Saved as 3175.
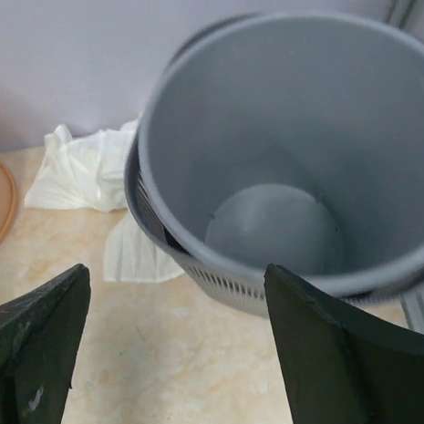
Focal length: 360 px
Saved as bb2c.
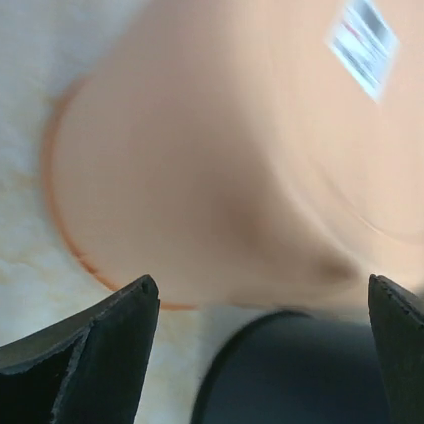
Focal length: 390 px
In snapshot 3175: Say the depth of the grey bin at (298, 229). approximately 20.3 inches
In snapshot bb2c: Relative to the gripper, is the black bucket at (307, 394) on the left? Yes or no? no
